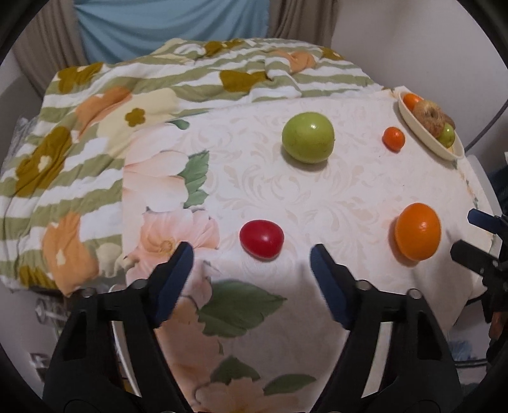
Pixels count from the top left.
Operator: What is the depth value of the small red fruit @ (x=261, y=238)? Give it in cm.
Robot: The depth is 14.3 cm.
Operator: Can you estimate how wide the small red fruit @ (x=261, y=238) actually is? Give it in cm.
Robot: Approximately 3.5 cm.
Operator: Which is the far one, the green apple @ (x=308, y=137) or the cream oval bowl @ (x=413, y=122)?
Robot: The cream oval bowl is deeper.
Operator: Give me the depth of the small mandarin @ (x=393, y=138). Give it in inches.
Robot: Estimated at 8.5 in.
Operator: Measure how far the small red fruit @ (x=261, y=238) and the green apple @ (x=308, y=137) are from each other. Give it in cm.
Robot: approx 10.1 cm
